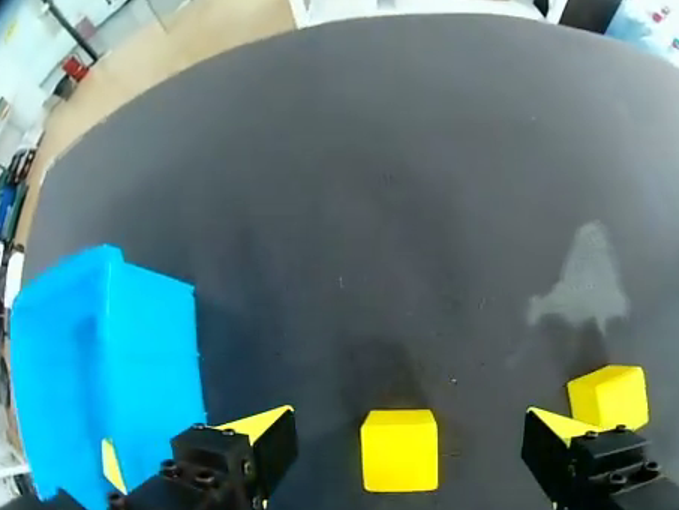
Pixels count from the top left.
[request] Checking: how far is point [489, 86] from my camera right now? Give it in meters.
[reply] ~0.178 meters
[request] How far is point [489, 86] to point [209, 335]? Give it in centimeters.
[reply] ~23.6 centimeters
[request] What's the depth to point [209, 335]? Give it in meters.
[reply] ~0.166 meters
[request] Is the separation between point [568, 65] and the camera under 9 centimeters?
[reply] nope
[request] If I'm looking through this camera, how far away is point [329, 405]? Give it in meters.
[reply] ~0.142 meters
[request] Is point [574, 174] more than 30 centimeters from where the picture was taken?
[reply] nope
